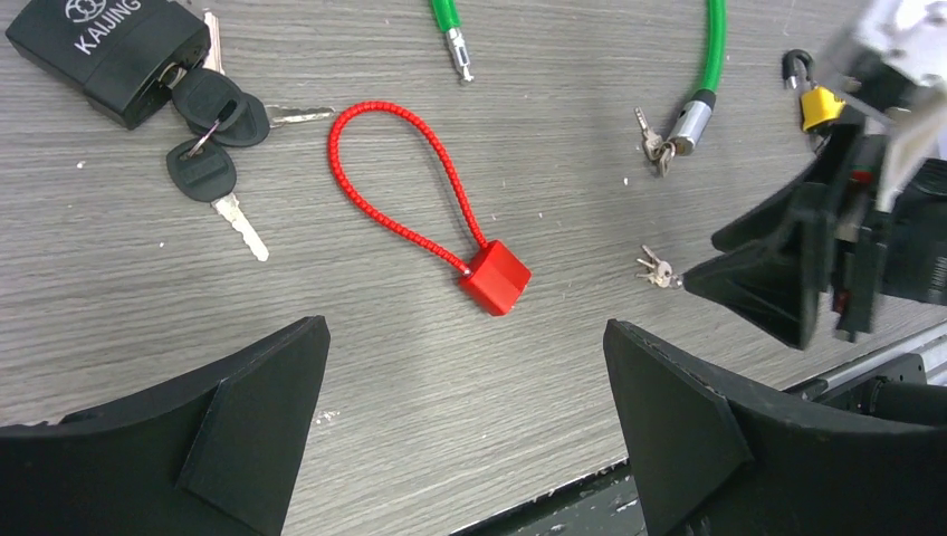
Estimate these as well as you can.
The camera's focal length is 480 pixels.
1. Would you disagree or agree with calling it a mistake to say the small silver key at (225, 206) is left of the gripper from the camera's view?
Disagree
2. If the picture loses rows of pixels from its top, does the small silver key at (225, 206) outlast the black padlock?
Yes
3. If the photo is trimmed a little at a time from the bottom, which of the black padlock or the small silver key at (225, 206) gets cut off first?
The small silver key
